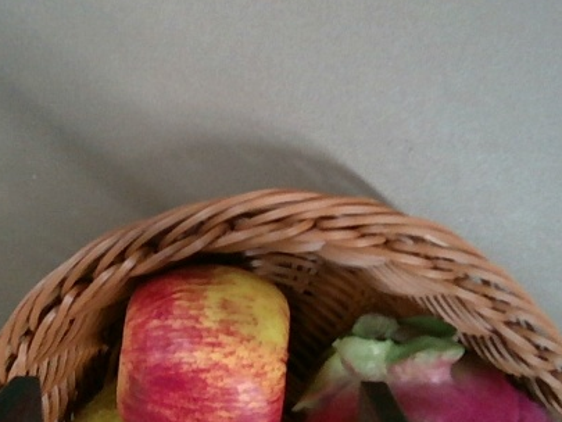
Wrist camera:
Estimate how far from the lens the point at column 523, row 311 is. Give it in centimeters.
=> 20.1 centimeters.
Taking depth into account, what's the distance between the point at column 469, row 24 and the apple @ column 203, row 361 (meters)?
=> 0.175 meters.
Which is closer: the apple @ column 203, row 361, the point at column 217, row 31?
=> The apple @ column 203, row 361.
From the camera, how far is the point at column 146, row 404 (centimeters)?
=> 17.5 centimeters.
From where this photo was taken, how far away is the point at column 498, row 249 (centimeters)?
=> 26.2 centimeters.
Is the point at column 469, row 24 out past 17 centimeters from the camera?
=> Yep.
